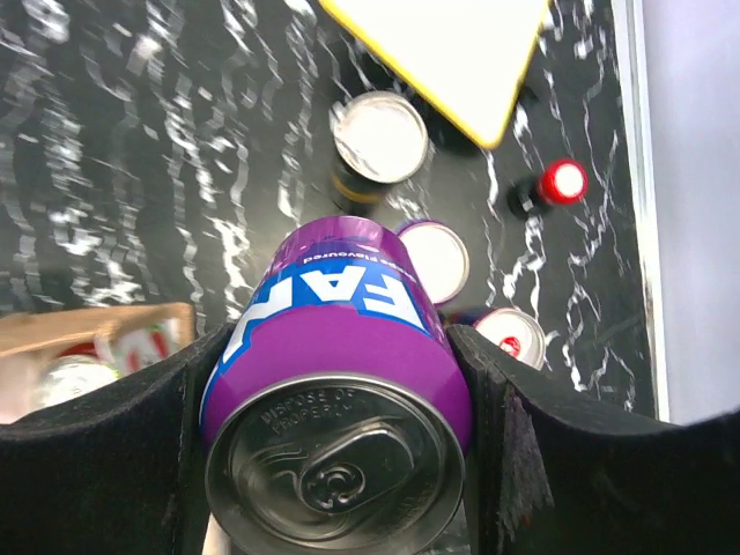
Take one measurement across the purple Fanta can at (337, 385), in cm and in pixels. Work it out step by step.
Actual size ≈ 6.0 cm
Opposite edges: (207, 385), (465, 385)
Size in the image = 465 - 207 = 258 px
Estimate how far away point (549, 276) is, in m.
0.442
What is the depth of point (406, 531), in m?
0.101
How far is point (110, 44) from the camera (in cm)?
40.0
